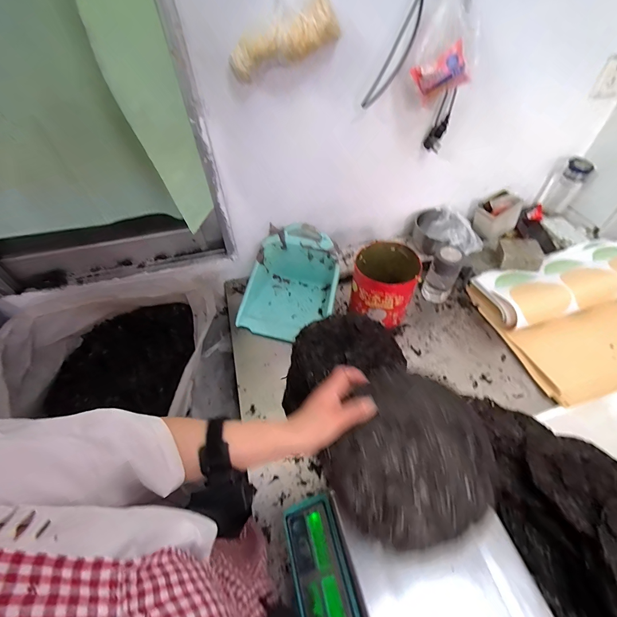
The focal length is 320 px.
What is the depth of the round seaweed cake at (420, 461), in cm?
38.5
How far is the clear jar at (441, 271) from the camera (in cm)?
89.4
